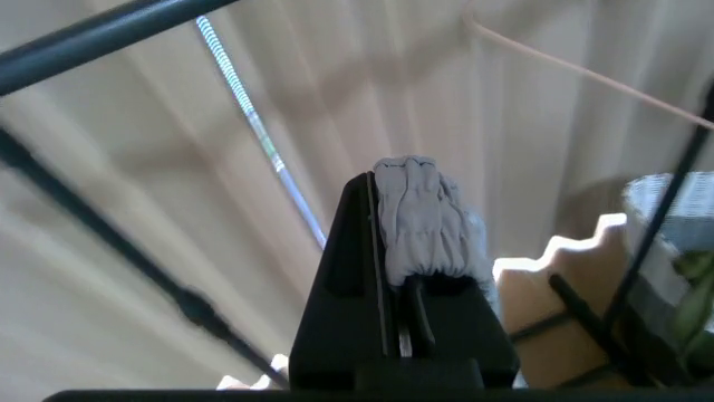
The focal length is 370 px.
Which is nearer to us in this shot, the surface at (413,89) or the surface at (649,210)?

That's the surface at (413,89).

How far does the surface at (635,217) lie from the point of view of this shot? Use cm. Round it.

I'd say 76 centimetres.

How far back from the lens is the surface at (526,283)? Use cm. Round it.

That's 113 centimetres.

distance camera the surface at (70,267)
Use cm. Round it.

I'd estimate 68 centimetres.

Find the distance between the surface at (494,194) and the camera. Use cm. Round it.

It's 89 centimetres away.

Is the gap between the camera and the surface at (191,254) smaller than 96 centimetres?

yes

